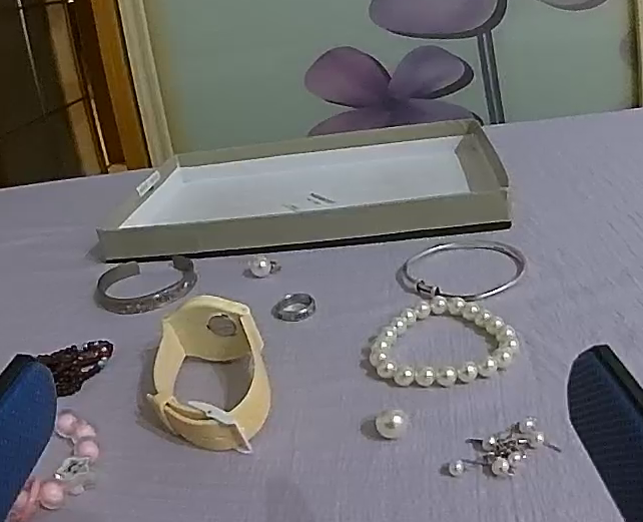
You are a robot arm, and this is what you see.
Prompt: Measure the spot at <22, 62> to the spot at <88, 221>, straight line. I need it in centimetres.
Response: ~217.9 cm

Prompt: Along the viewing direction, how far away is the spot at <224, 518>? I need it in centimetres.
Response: ~21.6 cm

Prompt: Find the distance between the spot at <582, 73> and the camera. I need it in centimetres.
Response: ~89.7 cm

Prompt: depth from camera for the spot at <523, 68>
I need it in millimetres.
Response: ~903 mm

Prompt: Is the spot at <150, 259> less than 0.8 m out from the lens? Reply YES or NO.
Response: YES

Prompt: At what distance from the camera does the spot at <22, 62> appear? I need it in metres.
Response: ~2.281 m

